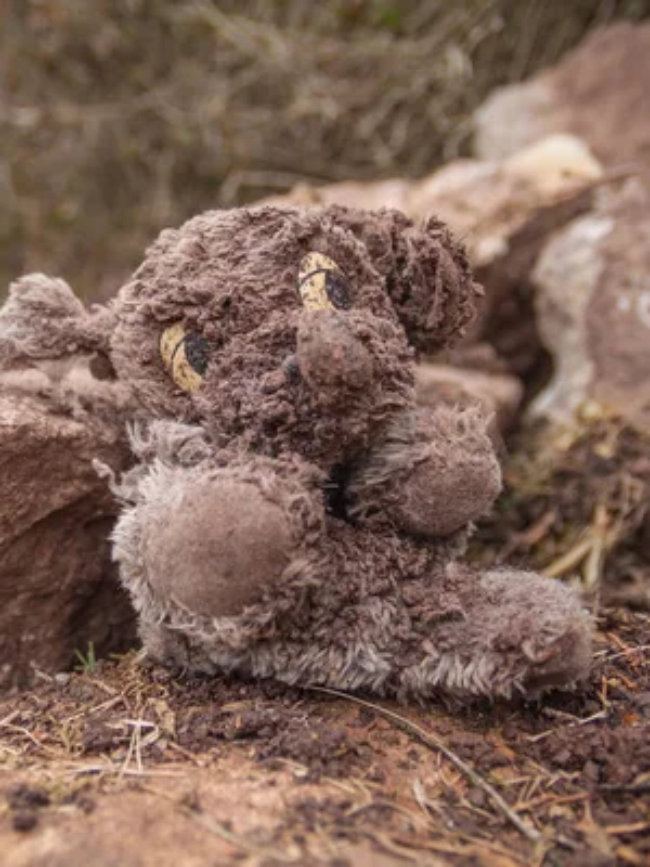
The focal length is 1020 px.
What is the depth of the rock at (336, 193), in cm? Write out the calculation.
Edge pixels: (264, 197), (409, 197)
Physical size ≈ 11.9 cm
Size in the image = 409 − 264 = 145 px
Depth = focal length × physical size / size in the image = 1020 × 11.9 / 145 = 83.7 cm
